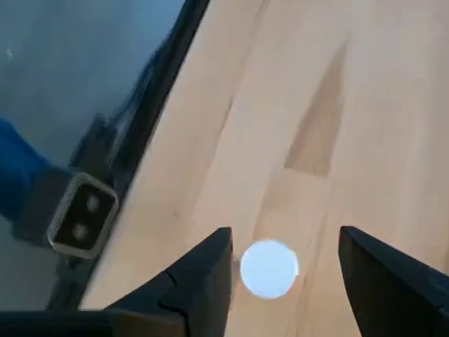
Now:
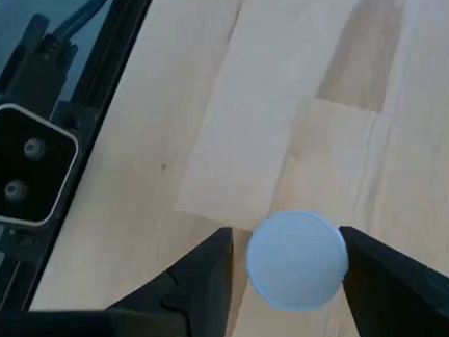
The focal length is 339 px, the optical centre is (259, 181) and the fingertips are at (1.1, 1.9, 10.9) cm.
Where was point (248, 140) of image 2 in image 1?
[236, 196]
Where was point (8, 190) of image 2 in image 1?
[74, 229]
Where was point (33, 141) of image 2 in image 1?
[92, 198]
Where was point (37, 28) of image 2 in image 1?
[98, 124]
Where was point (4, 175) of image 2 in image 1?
[72, 219]
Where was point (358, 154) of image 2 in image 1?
[311, 206]
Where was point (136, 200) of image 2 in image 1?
[156, 237]
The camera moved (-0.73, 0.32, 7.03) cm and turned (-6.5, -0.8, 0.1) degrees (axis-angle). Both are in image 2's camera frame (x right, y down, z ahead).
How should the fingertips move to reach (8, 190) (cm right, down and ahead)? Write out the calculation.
Match in image 1: (74, 229)
Lens distortion: small
Corrected for the turn = (74, 229) rotated by (6.5, 0.8, -0.1) degrees = (82, 190)
Shift in x = 82 - 8 = 74 px
Pixels from centre = 82 - 259 = -177 px
Depth = (focal length × move right - pixels from centre × move ahead) / shift = (339 × (-0.73) - (-177) × 7.03) / 74 = (-247.47 - (-1244.31)) / 74 = 996.84 / 74 = 13.5 cm
Right of the camera = (x - centre x) × depth / focal length = (8 - 259) × 13.5 / 339 = -10.0 cm
Down from the camera = (y - centre y) × depth / focal length = (190 - 181) × 13.5 / 339 = 0.4 cm
Offset = (right, down, depth) - fingertips = (-10.0, 0.4, 13.5) - (1.1, 1.9, 10.9) = (-11.1, -1.5, 2.6) cm
Between the fingers? no
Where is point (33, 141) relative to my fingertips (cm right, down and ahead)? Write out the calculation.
Match in image 1: (92, 198)
Lens distortion: small
Corrected for the turn = (92, 198) rotated by (6.5, 0.8, -0.1) degrees = (98, 160)
Shift in x = 98 - 33 = 65 px
Pixels from centre = 98 - 259 = -161 px
Depth = (focal length × move right - pixels from centre × move ahead) / shift = (339 × (-0.73) - (-161) × 7.03) / 65 = (-247.47 - (-1131.83)) / 65 = 884.36 / 65 = 13.6 cm
Right of the camera = (x - centre x) × depth / focal length = (33 - 259) × 13.6 / 339 = -9.1 cm
Down from the camera = (y - centre y) × depth / focal length = (141 - 181) × 13.6 / 339 = -1.6 cm
Offset = (right, down, depth) - fingertips = (-9.1, -1.6, 13.6) - (1.1, 1.9, 10.9) = (-10.2, -3.5, 2.7) cm
Between the fingers? no
